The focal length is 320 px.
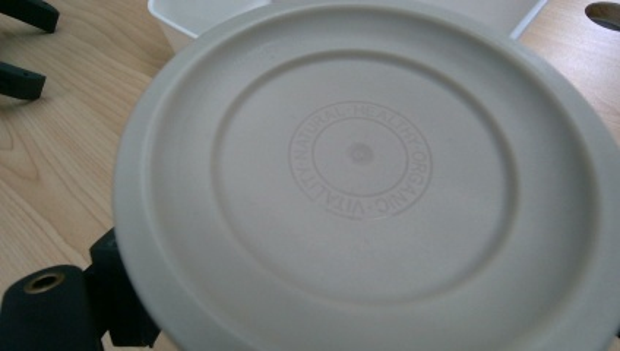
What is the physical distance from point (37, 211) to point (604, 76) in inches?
16.06

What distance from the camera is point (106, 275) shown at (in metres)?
0.064

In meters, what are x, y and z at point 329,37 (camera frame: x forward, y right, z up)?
(0.097, 0.006, 0.042)

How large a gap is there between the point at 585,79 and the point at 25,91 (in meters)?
0.421

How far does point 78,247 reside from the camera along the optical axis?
0.178m

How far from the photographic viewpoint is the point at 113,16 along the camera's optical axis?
1.012 feet

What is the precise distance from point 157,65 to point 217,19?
0.065 m

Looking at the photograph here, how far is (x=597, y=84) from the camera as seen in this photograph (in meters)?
0.240

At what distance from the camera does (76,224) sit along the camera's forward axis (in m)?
0.186

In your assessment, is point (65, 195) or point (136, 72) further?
point (136, 72)

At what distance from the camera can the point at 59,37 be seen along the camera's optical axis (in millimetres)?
292

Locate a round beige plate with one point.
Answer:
[366, 182]

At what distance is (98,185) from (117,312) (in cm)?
16.8

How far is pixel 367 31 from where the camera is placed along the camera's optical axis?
98 mm

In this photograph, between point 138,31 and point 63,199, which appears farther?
point 138,31

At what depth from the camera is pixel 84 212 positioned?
19.0 centimetres

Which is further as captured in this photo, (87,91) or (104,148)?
(87,91)

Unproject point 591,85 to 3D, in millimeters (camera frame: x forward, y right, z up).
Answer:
(239, 214, 68)
